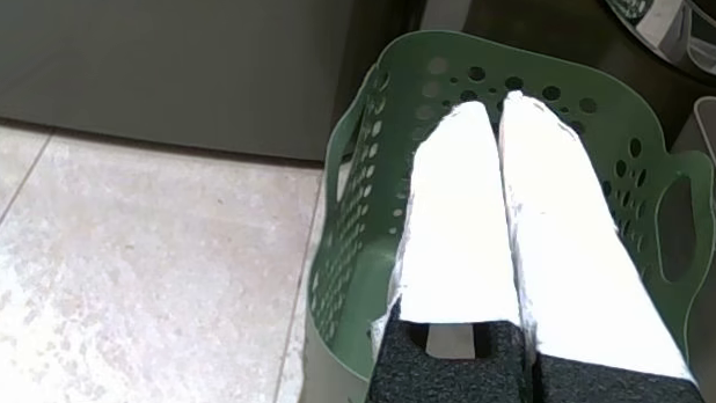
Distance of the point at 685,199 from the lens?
23.9 inches
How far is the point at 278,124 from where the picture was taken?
36.4 inches
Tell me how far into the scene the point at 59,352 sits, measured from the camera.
30.7 inches
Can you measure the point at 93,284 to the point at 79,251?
1.9 inches
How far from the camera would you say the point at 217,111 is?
36.0 inches
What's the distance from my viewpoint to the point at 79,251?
33.7 inches
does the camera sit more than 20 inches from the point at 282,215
yes
